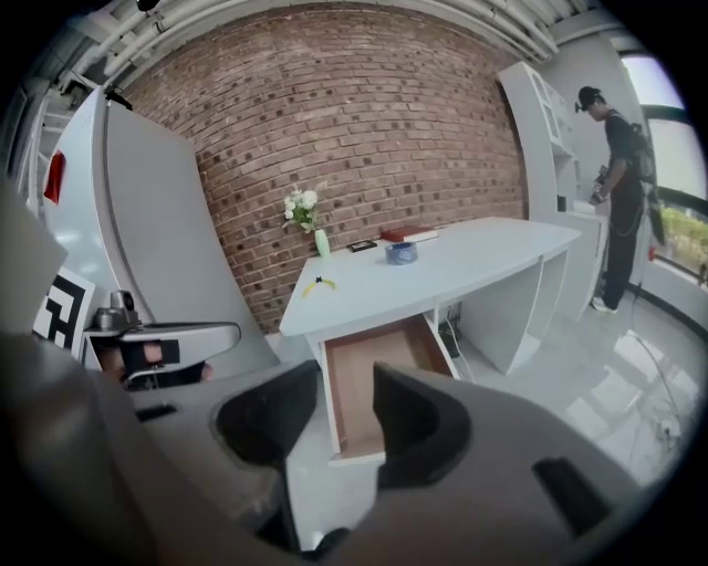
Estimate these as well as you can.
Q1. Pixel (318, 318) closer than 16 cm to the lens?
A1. no

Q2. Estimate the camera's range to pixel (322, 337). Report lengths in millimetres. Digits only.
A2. 363

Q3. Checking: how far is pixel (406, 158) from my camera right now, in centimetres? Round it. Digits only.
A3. 71

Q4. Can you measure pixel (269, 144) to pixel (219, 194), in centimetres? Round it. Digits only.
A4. 33

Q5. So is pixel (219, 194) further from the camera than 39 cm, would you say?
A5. yes

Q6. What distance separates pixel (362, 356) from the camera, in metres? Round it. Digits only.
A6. 0.47

